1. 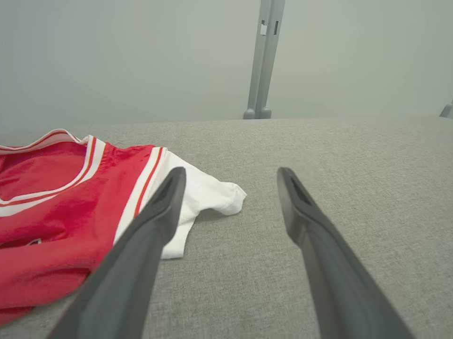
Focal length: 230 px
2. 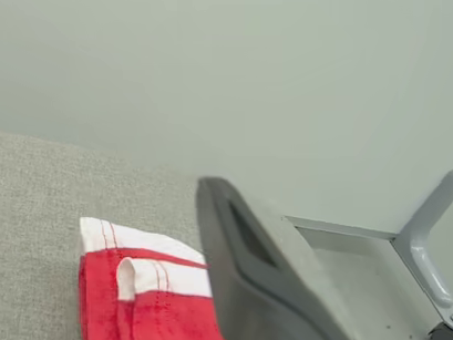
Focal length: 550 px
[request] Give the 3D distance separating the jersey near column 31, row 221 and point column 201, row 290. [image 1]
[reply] 13.8 cm.
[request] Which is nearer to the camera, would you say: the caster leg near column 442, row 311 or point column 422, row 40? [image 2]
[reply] Point column 422, row 40.
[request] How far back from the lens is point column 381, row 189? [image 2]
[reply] 100.2 cm.
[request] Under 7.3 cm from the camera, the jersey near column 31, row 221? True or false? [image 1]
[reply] False.
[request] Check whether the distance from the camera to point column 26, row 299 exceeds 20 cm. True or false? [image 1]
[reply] False.
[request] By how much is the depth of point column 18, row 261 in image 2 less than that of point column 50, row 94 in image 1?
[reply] 24.1 cm.
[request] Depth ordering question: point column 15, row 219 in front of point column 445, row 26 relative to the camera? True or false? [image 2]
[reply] True.
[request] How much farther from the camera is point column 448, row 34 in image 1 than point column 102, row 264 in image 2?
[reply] 44.7 cm.
